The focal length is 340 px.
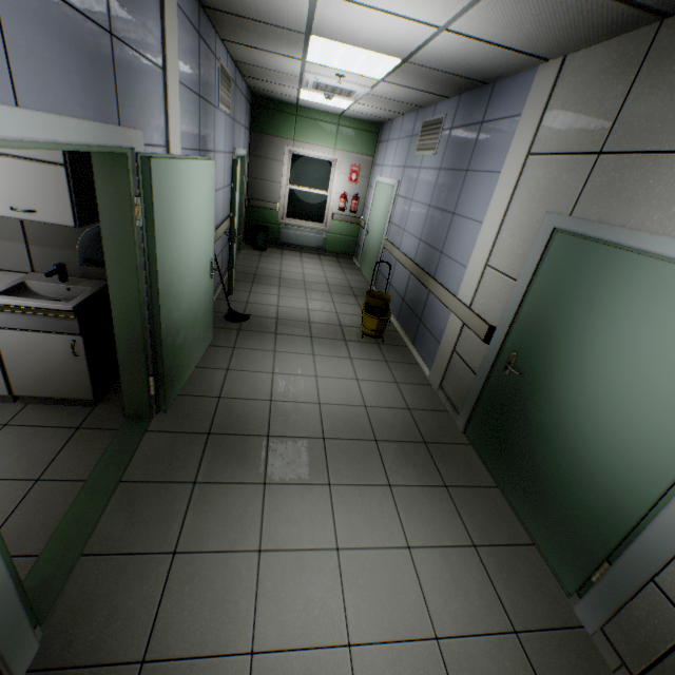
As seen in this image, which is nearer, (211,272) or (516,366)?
(516,366)

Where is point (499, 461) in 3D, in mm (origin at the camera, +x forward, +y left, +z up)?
(2945, -1413, -1081)

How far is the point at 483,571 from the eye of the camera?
2262 millimetres

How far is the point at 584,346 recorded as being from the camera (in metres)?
2.25

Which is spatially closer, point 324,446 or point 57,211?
point 57,211

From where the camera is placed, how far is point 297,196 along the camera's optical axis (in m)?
8.68

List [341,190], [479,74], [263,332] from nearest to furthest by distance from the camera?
[479,74]
[263,332]
[341,190]

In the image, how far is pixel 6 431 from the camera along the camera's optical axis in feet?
8.40

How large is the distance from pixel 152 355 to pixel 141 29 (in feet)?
6.98

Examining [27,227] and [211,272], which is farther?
[211,272]

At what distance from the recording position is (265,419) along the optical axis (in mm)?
3180

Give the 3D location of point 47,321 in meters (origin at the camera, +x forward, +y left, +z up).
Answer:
(2.49, 2.14, 0.12)

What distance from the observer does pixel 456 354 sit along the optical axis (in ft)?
12.5

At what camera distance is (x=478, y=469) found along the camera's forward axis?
309cm

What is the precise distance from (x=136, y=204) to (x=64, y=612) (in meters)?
2.27

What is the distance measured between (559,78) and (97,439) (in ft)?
15.3

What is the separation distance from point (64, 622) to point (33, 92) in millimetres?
2353

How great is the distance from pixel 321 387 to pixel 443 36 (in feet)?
11.0

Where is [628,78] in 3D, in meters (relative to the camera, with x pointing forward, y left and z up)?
(2.16, -1.86, 1.66)

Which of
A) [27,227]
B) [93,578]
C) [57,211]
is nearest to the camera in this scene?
[93,578]

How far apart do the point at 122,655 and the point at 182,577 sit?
38 centimetres

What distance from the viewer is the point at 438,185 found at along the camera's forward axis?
15.4 ft

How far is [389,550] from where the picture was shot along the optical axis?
2275 mm
